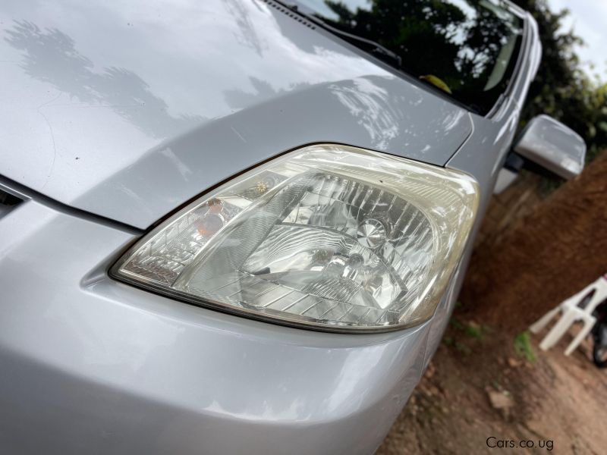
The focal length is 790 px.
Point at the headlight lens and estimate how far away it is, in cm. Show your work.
Pixel: (316, 242)
Endpoints: (112, 269), (470, 224)
Apparent size = √((470 − 112)² + (269 − 224)²) = 361 px
Physical size ≈ 45.0 cm
Depth = focal length × physical size / apparent size = 790 × 45.0 / 361 = 98.5 cm
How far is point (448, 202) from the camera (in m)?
1.025
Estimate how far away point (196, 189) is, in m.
0.920
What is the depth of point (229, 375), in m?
0.880
